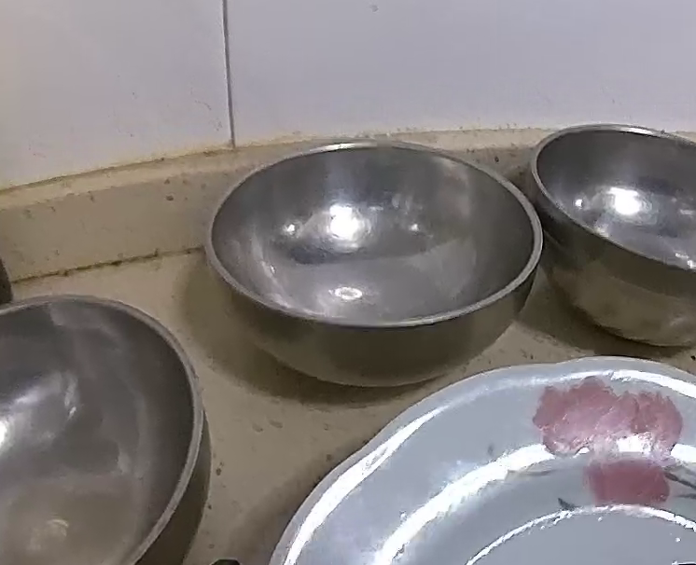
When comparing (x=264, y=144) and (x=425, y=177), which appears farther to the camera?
(x=264, y=144)

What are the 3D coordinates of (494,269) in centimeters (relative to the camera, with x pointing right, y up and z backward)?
(5.2, 0.5, -24.8)

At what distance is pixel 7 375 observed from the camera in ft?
0.642

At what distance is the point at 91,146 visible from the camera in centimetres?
29.4

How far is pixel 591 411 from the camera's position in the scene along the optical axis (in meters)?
0.161

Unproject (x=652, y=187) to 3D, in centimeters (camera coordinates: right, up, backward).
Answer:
(13.2, 4.6, -28.8)

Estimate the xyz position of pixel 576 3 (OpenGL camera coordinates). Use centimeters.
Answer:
(9.8, 13.2, -29.1)

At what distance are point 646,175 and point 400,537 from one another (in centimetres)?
21.7

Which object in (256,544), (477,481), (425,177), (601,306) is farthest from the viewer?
(425,177)

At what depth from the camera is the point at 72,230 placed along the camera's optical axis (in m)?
0.298

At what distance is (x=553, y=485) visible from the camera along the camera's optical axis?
0.151 metres

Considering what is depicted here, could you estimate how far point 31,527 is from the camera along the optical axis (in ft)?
0.600

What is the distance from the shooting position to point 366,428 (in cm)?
23.4

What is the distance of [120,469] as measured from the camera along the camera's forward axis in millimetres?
186

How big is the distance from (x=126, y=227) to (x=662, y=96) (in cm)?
26.7

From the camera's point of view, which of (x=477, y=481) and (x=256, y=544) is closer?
(x=477, y=481)

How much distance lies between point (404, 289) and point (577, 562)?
13.5 centimetres

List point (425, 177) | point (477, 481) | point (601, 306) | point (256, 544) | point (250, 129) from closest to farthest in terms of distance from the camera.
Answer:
point (477, 481), point (256, 544), point (601, 306), point (425, 177), point (250, 129)

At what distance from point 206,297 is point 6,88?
130 millimetres

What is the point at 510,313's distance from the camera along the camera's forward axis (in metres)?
0.217

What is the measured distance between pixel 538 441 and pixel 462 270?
0.358ft

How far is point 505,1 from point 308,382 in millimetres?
183

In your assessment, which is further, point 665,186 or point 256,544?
point 665,186
